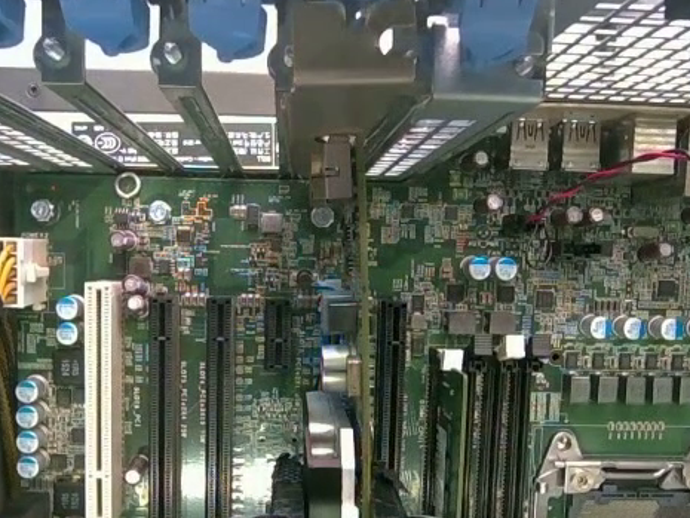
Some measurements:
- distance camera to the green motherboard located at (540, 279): 22.1 cm
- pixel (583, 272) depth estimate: 22.3 cm
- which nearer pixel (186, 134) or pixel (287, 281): pixel (186, 134)
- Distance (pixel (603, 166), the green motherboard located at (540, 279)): 4.4 cm
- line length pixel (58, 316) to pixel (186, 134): 9.2 cm
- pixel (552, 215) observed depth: 21.8 cm
